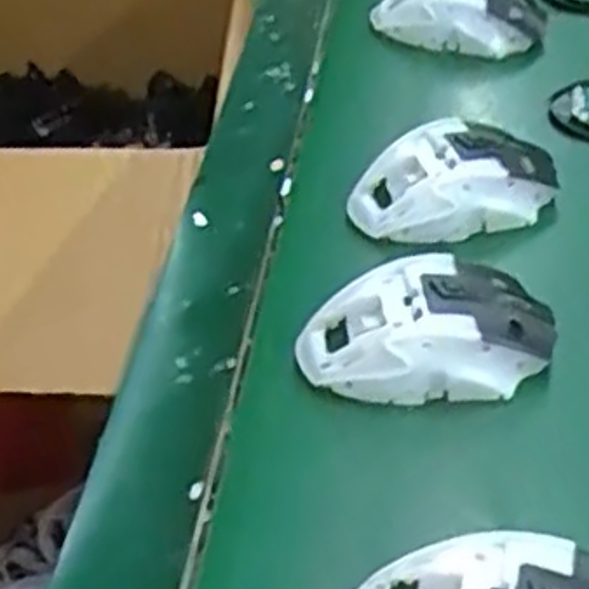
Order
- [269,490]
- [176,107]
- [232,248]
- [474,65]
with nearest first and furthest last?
1. [269,490]
2. [232,248]
3. [474,65]
4. [176,107]

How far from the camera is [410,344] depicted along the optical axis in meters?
0.46

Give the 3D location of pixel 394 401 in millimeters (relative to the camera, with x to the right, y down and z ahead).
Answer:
(45, 48, 468)

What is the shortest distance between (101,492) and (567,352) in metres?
0.21

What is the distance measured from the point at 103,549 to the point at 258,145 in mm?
271

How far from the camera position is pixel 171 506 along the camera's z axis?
1.406ft

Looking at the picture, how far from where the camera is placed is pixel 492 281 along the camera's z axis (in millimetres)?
486

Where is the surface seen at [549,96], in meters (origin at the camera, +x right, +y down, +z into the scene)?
(0.160, -0.124, 0.649)

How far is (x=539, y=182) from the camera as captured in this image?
564mm

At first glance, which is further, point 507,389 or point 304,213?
point 304,213

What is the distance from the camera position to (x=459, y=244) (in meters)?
0.55

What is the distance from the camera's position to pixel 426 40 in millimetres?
684

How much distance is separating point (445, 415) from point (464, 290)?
2.24 inches

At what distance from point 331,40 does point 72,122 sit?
0.48 meters

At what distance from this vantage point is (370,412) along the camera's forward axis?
47.0cm

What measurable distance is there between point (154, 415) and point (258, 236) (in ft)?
0.43

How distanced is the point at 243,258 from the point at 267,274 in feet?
0.05

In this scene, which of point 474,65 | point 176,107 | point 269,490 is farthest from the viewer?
point 176,107

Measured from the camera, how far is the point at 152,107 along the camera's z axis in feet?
3.57

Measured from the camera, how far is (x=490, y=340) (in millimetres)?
465

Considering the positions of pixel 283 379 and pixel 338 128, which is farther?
pixel 338 128

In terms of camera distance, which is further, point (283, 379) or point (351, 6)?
point (351, 6)

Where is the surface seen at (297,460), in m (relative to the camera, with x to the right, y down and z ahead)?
(0.001, 0.071, 0.456)
